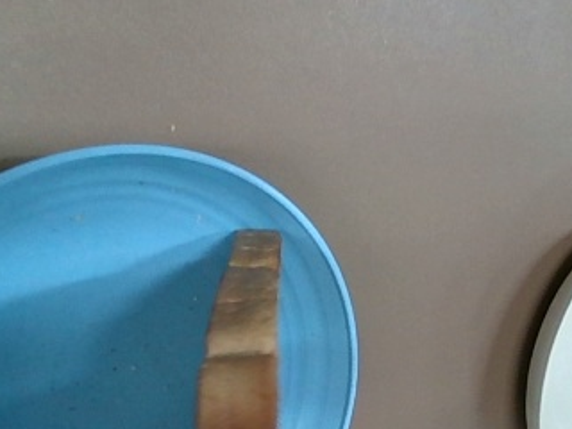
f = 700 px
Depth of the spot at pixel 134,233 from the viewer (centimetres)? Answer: Roughly 26 centimetres.
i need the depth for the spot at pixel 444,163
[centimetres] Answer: Roughly 34 centimetres.
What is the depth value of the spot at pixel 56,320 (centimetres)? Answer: Roughly 24 centimetres.
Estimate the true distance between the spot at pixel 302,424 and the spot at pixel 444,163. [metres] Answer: Roughly 0.14 metres.
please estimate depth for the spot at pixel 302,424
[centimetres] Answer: Roughly 30 centimetres.
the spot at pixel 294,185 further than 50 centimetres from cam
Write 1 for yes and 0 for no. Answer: 0
